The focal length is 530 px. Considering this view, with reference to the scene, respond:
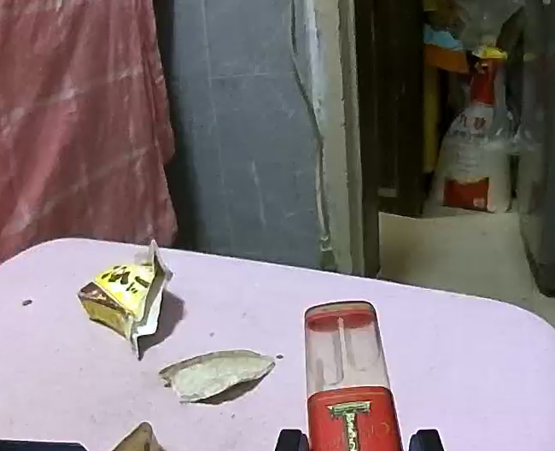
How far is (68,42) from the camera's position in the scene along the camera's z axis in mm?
549

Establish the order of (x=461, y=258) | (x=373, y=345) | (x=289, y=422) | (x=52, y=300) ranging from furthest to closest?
1. (x=461, y=258)
2. (x=52, y=300)
3. (x=289, y=422)
4. (x=373, y=345)

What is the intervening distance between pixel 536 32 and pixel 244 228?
853 millimetres

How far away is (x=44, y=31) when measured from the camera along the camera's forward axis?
512 mm

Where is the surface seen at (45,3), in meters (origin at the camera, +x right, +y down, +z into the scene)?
(-0.261, -0.252, 0.507)

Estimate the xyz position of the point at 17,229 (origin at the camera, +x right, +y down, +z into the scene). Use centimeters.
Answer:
(-27.0, -0.5, 49.8)

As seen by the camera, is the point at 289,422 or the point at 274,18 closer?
the point at 289,422

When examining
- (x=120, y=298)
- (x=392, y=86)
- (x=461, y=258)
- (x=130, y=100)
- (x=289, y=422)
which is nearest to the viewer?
(x=289, y=422)

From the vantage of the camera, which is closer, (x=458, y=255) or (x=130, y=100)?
(x=130, y=100)

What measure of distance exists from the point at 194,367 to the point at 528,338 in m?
0.178

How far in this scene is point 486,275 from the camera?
4.027ft

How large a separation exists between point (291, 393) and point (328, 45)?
0.576 meters

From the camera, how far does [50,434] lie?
22.8cm

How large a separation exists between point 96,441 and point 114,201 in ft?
1.514

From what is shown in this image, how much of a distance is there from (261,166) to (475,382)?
615mm

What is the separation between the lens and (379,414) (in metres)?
0.119

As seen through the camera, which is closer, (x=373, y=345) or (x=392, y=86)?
(x=373, y=345)

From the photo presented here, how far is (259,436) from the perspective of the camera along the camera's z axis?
0.215m

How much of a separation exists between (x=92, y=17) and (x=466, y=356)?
565 mm

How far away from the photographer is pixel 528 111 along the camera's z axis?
50.11 inches

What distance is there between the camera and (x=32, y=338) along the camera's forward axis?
312 mm

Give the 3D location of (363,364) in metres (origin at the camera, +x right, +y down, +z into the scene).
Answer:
(0.023, 0.037, 0.135)

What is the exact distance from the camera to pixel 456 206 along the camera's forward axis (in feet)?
5.257
